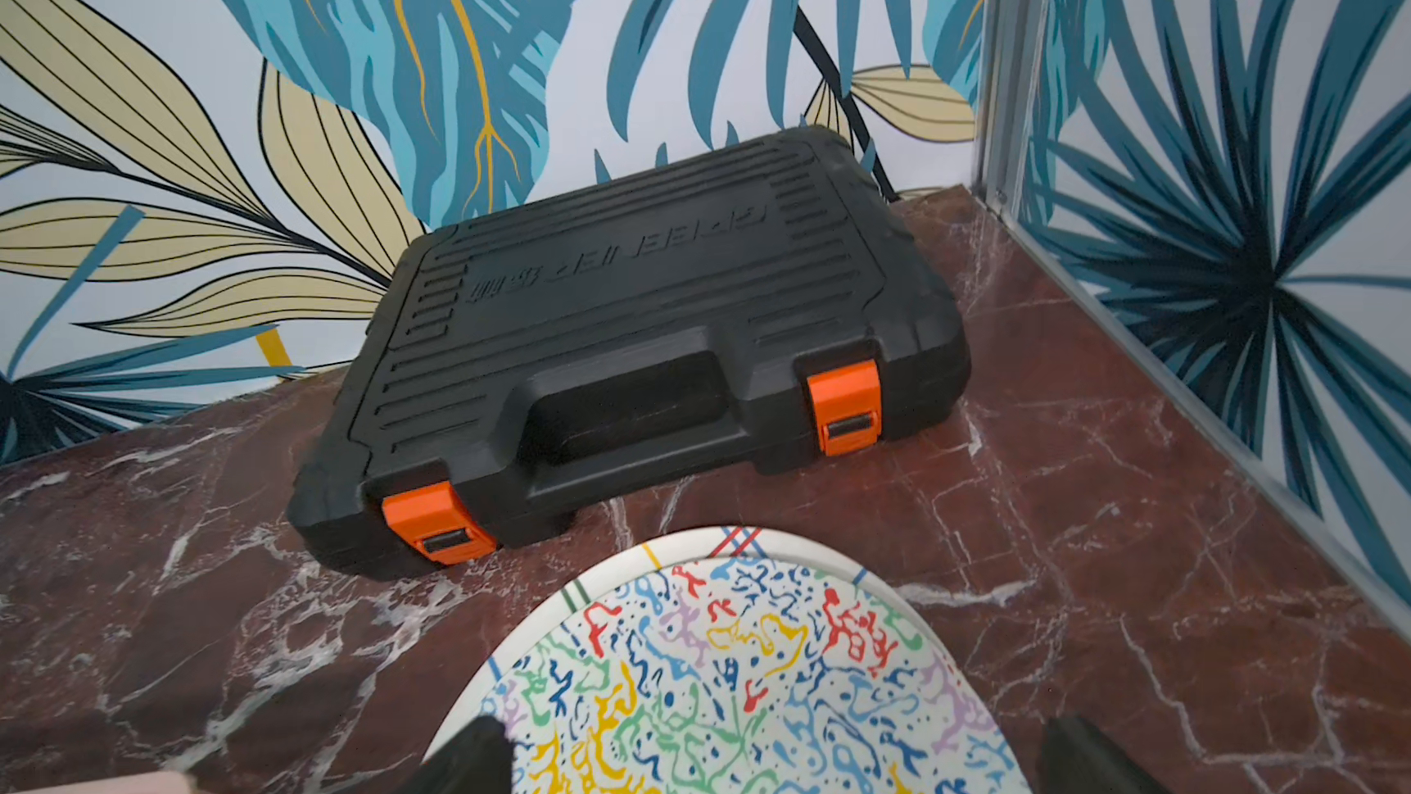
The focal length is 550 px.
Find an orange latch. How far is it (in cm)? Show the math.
Location: (428, 515)
Edge pixels: (409, 491), (463, 561)
Span in the image = sqrt((463 - 409)**2 + (561 - 491)**2) = 88 px
True span ~ 5.0 cm
Distance = focal length * true span / span in the image = 550 * 5.0 / 88 = 31.2 cm
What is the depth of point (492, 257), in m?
0.41
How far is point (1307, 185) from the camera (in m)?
0.27
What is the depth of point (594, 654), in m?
0.27
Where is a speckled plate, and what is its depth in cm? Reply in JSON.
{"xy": [766, 765], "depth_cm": 23.0}
